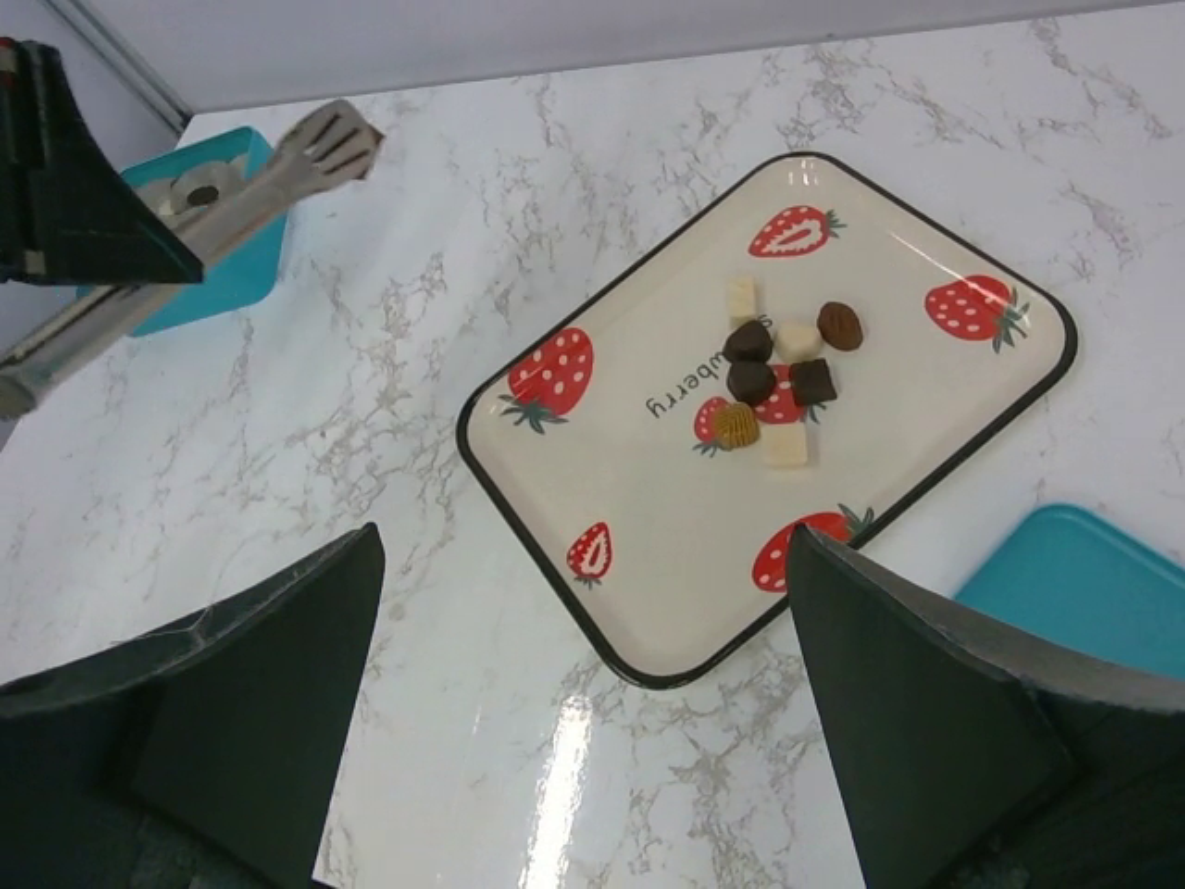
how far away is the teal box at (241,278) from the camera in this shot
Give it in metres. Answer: ~0.669 m
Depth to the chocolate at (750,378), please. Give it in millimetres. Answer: ~482 mm
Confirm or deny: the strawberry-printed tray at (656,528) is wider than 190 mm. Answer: yes
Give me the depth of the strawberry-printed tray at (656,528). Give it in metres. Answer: ~0.470 m
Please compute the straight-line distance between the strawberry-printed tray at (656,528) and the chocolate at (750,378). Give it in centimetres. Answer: ~11.8 cm
